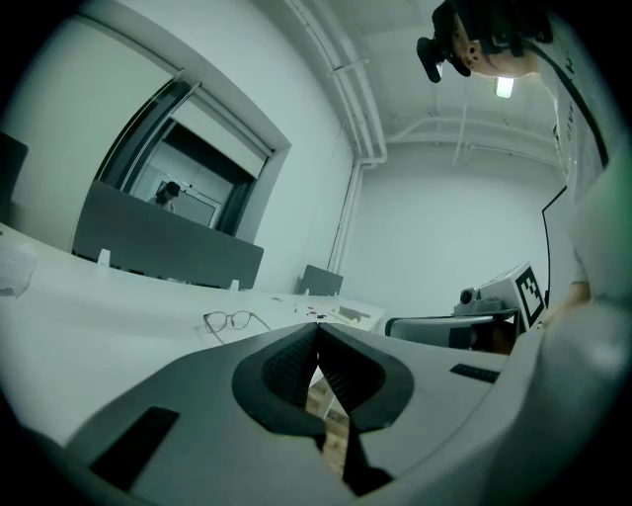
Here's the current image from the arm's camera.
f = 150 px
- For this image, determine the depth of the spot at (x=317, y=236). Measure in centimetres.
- Looks like 149.3 cm.
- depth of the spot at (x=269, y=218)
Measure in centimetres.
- About 92.7 cm.
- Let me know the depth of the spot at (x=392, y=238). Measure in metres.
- I'd say 1.784 m.
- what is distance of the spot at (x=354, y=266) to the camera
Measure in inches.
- Depth: 75.8 in.
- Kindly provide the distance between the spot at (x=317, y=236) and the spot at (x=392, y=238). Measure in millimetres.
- The distance is about 1000 mm.
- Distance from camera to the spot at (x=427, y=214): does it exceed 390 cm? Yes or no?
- No
